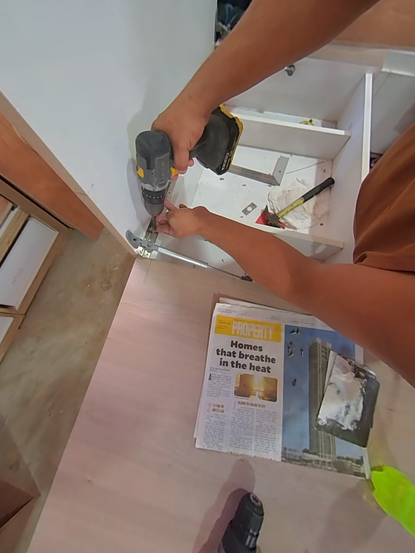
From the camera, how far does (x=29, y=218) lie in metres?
1.124

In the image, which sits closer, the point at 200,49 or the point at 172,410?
the point at 172,410

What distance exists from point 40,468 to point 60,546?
3.456 ft

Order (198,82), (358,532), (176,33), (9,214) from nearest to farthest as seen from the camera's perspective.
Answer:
(198,82)
(358,532)
(176,33)
(9,214)

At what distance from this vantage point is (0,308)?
1.072 m

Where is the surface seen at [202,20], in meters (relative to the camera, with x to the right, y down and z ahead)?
(-0.015, -0.810, 0.625)

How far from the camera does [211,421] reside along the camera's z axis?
0.374 meters

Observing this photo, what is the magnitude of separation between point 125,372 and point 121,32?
0.838 meters

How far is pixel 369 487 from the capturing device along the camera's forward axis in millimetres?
349

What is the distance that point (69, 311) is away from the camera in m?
1.216

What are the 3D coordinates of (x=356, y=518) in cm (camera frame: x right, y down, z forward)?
(25.9, 42.1, 34.4)

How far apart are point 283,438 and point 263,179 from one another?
2.529ft

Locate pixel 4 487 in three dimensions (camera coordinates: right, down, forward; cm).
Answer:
(-101.4, 105.4, 99.1)

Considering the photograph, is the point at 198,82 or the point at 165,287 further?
the point at 165,287

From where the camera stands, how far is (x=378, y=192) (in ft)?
0.939

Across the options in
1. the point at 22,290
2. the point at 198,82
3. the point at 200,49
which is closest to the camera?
the point at 198,82

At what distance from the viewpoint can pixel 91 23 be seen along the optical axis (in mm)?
463

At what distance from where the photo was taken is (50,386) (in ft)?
3.646

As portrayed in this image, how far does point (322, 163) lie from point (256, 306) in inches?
27.13

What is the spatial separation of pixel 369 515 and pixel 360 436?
12.5cm

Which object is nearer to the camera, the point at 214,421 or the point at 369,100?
the point at 214,421

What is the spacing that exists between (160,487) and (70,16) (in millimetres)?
964

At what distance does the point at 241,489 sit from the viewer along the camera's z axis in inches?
13.47
